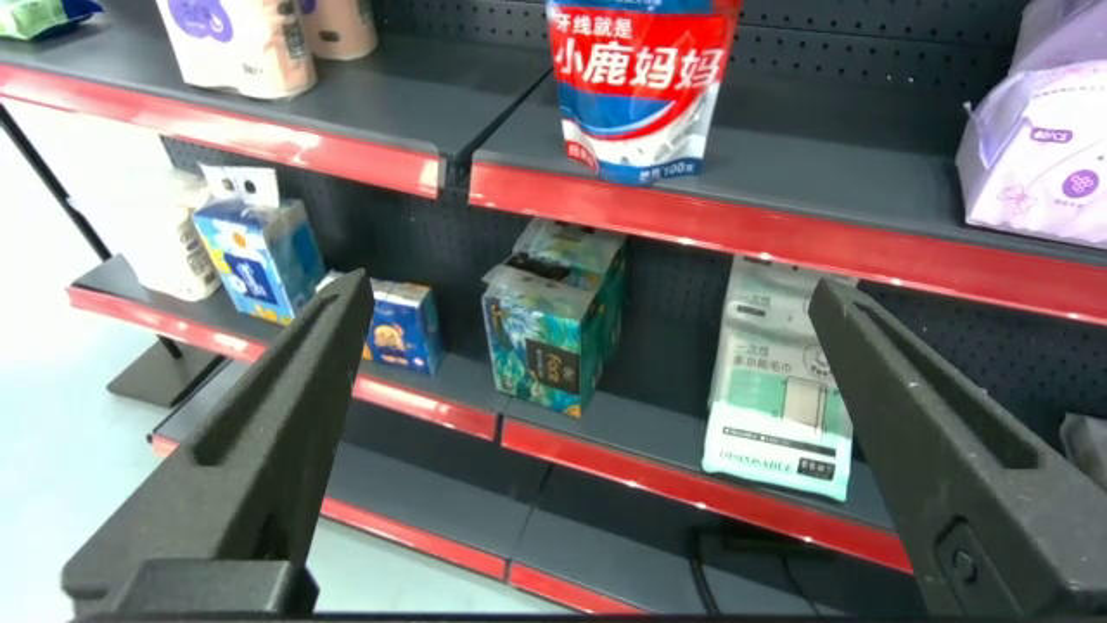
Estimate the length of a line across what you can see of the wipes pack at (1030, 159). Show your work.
Actual span: about 12.2 cm
Edges: (1030, 68), (1030, 236)
Span in the image = 236 - 68 = 168 px
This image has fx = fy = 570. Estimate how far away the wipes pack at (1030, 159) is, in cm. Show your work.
Distance = focal length * actual span / span in the image = 570 * 12.2 / 168 = 41.4 cm
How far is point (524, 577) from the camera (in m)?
0.962
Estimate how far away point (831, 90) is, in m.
0.626
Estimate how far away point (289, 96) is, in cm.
59.3
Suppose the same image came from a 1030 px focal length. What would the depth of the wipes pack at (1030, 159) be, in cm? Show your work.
Distance = focal length * actual span / span in the image = 1030 * 12.2 / 168 = 74.8 cm
